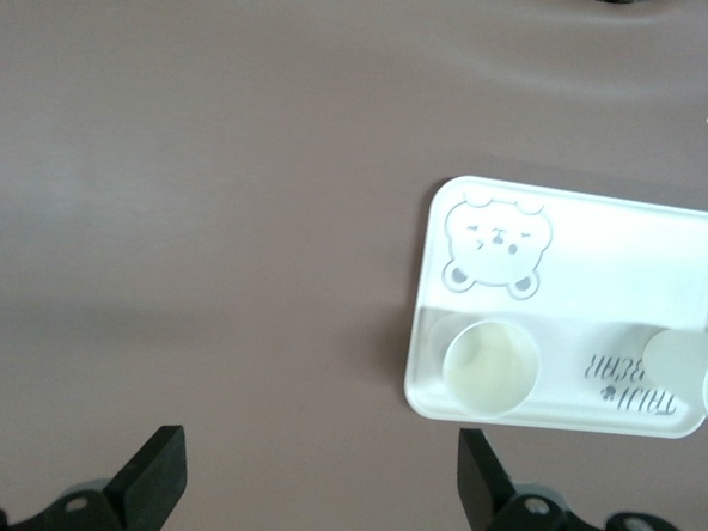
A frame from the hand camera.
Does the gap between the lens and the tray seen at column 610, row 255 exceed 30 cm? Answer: yes
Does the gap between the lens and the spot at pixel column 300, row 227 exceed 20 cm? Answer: yes
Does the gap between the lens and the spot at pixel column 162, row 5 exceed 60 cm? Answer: no
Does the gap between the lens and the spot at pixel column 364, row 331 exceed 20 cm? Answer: yes
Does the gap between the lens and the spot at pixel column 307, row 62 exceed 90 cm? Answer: no
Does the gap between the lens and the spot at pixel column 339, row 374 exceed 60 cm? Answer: no
